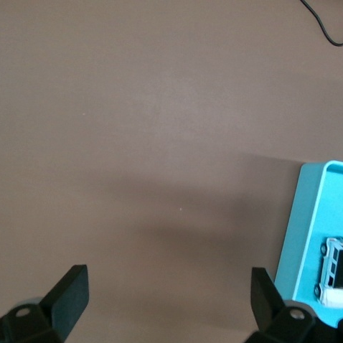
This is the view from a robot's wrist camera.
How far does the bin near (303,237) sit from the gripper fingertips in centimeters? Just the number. 32.3
